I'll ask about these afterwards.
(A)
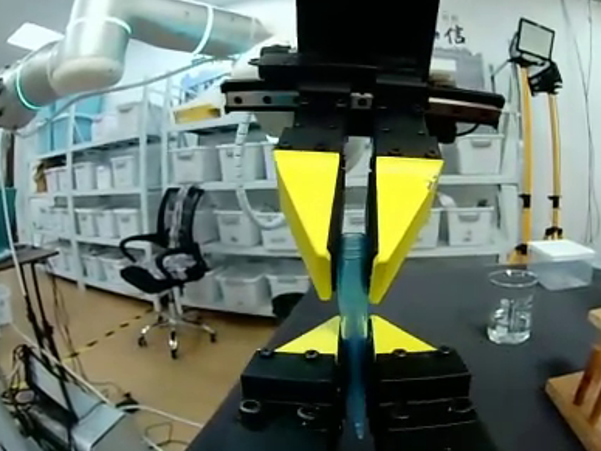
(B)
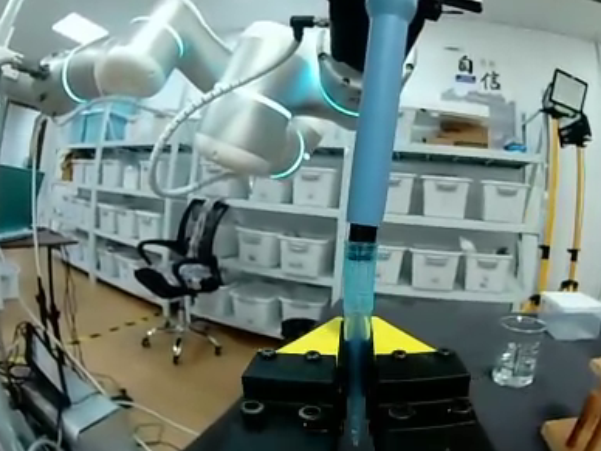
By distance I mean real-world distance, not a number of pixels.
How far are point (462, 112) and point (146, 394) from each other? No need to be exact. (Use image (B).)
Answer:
2.3 meters
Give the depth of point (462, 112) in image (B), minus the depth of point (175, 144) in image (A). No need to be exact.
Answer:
-0.9 meters
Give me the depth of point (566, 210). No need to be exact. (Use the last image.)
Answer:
1.8 meters
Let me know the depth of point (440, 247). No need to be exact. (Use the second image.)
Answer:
2.0 meters
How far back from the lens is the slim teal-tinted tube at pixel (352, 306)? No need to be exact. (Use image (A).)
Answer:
0.1 meters
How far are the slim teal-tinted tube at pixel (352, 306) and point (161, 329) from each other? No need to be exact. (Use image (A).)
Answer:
2.3 meters
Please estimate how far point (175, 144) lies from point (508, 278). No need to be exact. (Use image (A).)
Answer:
2.7 meters
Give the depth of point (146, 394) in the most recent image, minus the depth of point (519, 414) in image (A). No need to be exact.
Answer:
1.1 meters
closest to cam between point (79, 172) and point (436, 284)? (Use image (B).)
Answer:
point (436, 284)
